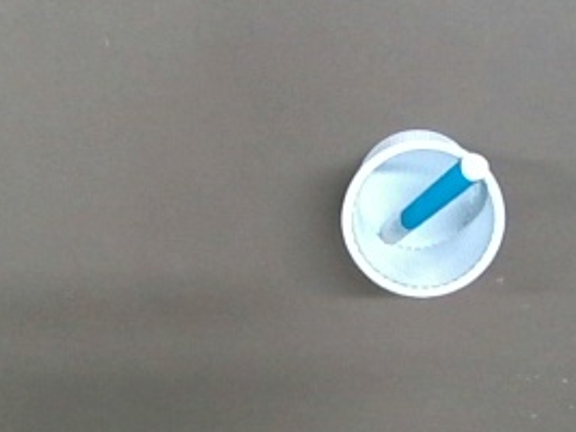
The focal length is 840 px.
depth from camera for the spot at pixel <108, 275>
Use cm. 59.2 cm
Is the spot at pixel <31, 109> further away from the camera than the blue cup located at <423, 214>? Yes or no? yes
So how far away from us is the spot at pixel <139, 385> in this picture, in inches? 23.9 in
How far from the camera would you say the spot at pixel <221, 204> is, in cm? 57.5 cm
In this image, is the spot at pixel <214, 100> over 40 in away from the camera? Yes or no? no
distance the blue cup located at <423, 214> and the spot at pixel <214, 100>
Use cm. 16.4 cm
